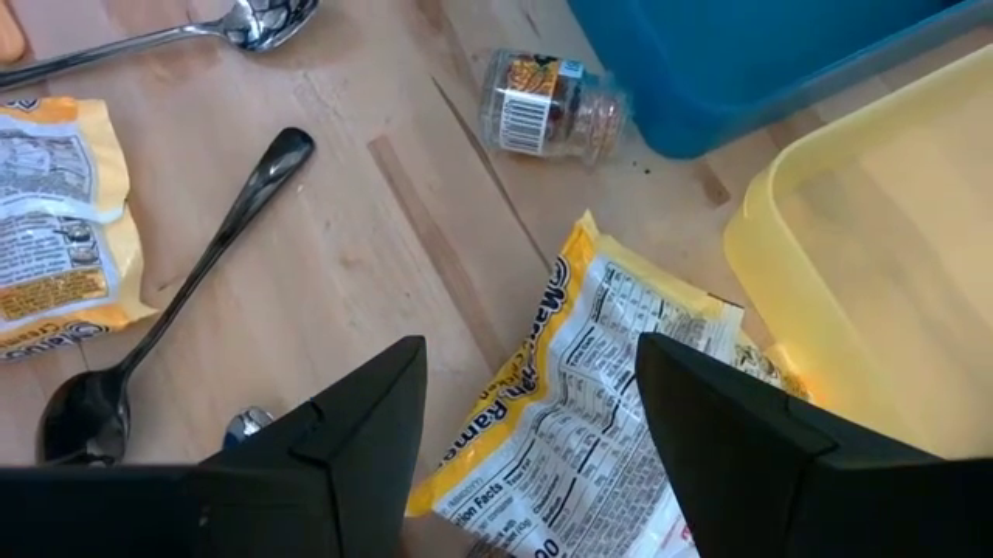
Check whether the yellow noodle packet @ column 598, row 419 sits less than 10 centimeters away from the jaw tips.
yes
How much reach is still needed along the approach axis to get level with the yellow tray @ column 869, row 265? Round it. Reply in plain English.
11 centimeters forward.
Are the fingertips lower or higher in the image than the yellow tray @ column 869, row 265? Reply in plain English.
In the image, the fingertips appear lower than the yellow tray @ column 869, row 265.
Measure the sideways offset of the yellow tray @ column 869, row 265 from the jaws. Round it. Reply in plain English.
15 centimeters right, approximately.
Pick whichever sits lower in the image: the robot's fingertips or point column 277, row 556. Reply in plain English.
In the image, point column 277, row 556 appears lower than the robot's fingertips.
